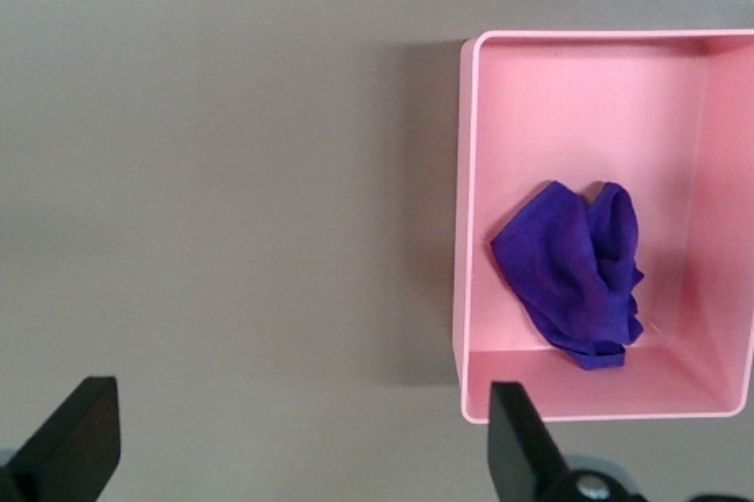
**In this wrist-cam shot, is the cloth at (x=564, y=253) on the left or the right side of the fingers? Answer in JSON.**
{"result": "right"}

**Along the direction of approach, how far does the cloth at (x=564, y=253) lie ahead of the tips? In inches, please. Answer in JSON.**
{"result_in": 15}

